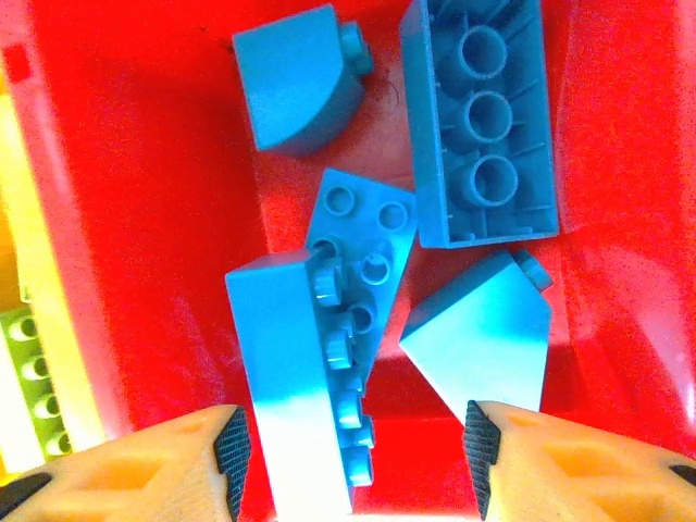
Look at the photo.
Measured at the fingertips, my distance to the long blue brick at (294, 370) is 1.9 cm.
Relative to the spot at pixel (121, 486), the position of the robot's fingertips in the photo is higher.
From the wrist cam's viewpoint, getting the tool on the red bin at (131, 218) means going up.
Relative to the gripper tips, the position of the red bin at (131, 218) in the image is higher.
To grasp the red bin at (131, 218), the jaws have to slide left.
